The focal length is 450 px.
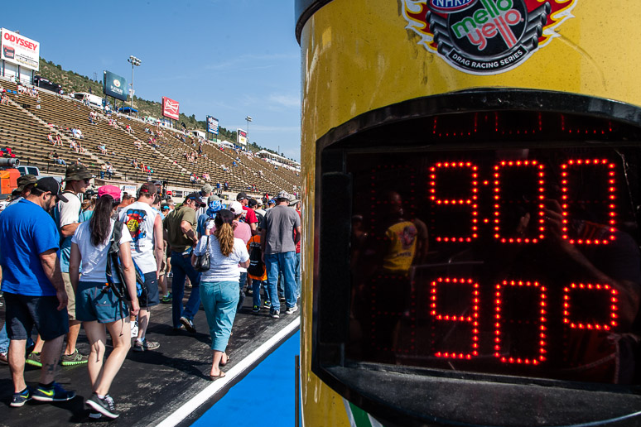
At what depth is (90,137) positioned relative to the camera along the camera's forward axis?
125 feet

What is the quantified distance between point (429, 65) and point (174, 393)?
4.34 m

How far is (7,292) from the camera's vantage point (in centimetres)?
438

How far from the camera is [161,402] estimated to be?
4444 mm

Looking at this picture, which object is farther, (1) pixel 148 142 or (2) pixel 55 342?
(1) pixel 148 142

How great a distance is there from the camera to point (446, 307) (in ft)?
5.39

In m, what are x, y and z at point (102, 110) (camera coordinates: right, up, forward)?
(-23.78, 11.25, 50.02)

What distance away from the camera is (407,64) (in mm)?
1540

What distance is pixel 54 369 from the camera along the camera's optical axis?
4.48 metres

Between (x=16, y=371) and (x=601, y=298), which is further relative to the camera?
(x=16, y=371)

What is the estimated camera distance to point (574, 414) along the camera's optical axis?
55.6 inches

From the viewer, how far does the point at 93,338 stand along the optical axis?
13.7 ft

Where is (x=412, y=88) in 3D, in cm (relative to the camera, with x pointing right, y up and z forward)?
(31, 42, 153)

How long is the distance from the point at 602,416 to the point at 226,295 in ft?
14.4

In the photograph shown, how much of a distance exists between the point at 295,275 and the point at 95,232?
5.12 meters

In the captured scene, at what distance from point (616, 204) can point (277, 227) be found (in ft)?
21.9

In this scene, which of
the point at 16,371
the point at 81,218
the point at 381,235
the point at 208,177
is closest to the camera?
the point at 381,235

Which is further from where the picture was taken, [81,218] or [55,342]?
[81,218]

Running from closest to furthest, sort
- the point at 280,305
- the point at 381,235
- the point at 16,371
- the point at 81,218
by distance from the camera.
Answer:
the point at 381,235, the point at 16,371, the point at 81,218, the point at 280,305

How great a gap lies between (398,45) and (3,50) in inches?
2347

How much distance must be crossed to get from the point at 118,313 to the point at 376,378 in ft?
10.9

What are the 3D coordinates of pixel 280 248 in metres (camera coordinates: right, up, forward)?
(-0.70, -0.62, 7.95)

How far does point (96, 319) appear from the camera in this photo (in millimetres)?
4173
